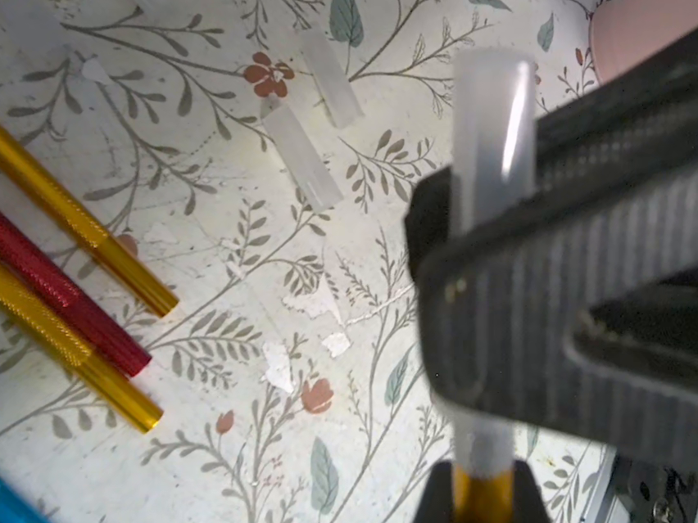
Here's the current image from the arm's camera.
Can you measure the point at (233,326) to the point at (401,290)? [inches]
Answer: 2.8 inches.
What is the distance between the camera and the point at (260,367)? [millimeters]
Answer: 210 millimeters.
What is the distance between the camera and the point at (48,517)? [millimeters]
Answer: 179 millimeters.
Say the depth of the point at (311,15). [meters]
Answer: 0.234 meters.
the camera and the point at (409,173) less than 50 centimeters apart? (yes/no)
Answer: Yes.
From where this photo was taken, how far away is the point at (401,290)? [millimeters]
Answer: 242 millimeters.
